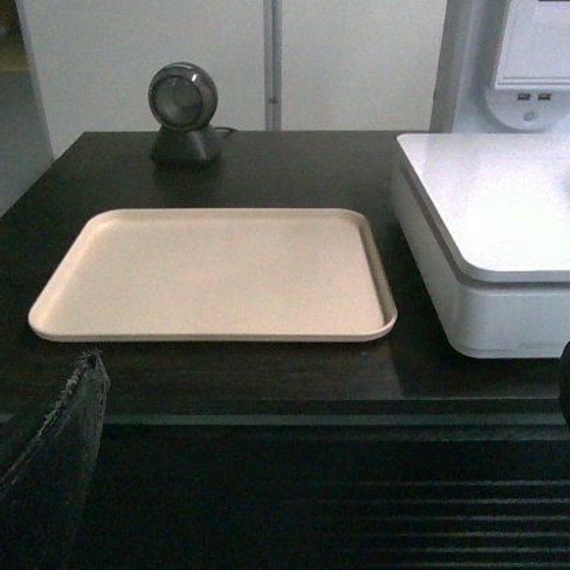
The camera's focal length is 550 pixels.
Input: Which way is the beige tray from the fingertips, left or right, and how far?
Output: Left 132 mm
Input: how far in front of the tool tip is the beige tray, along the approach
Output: 362 mm
